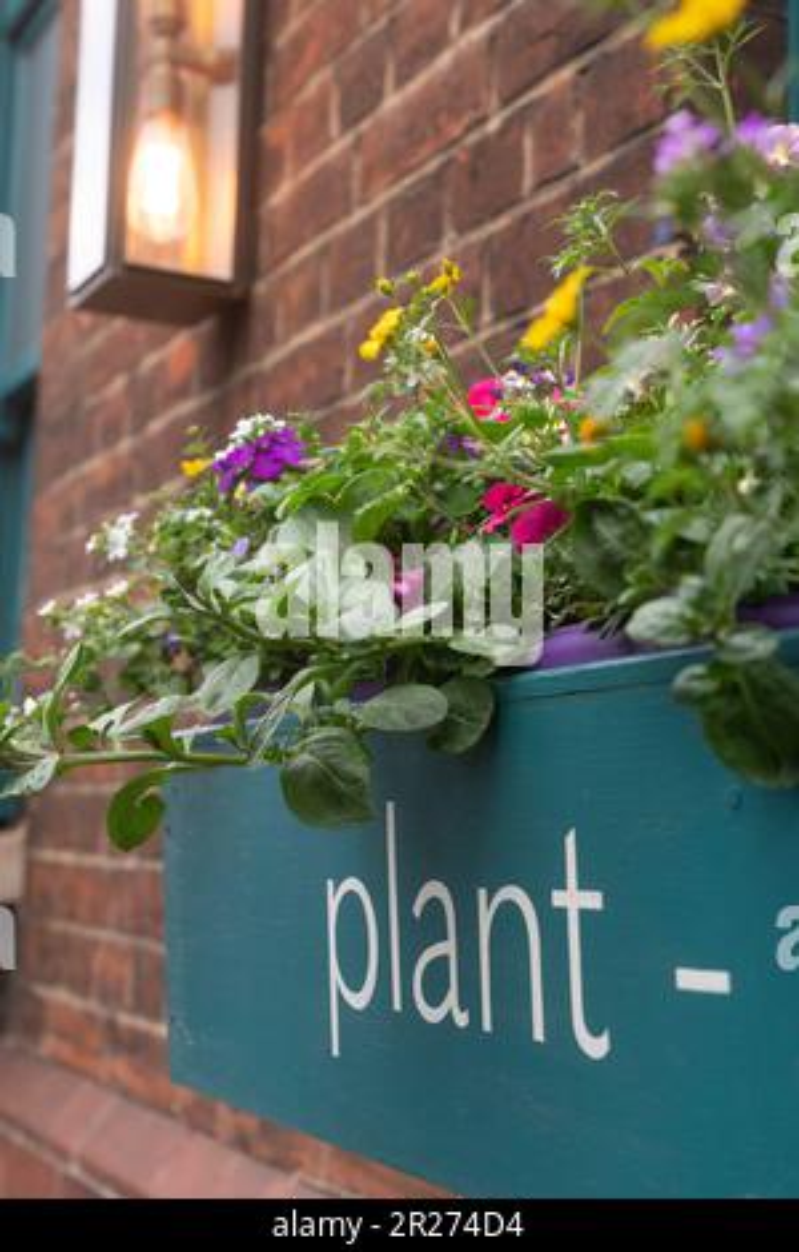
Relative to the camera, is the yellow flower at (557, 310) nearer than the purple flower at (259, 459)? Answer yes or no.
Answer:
yes
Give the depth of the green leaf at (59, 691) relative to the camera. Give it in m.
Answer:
about 1.349 m
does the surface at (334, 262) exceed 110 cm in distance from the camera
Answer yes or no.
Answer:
yes
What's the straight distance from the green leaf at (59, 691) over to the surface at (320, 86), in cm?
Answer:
about 107.4 cm
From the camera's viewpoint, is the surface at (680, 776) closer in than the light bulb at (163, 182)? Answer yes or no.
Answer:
yes
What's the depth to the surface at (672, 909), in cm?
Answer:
about 116.8 cm
